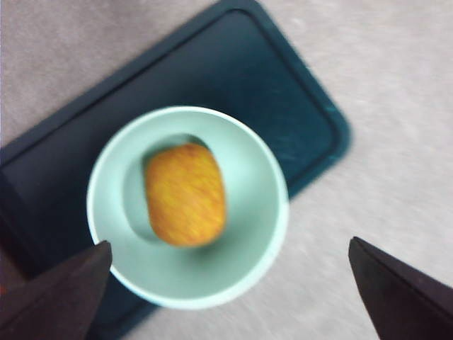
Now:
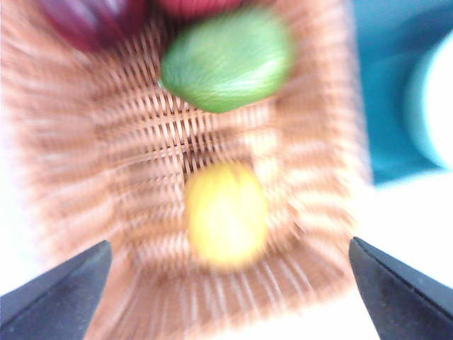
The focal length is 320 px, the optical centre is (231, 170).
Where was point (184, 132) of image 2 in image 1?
out of view
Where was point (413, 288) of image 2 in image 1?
on the gripper
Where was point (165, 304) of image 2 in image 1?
out of view
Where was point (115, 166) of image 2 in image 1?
out of view
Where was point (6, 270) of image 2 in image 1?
out of view
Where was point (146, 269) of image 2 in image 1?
out of view
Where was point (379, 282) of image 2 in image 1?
on the gripper
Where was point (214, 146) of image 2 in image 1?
out of view
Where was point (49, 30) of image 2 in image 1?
out of view
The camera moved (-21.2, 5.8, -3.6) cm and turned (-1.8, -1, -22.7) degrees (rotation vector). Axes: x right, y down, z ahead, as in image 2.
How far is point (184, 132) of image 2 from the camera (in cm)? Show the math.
Same point in image 1: out of view, so can't triangulate
Depth by eye ≈ 25.9 cm
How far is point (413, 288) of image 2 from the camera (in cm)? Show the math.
Same point in image 1: it moves with the camera, so can't triangulate
Depth by eye ≈ 8.5 cm
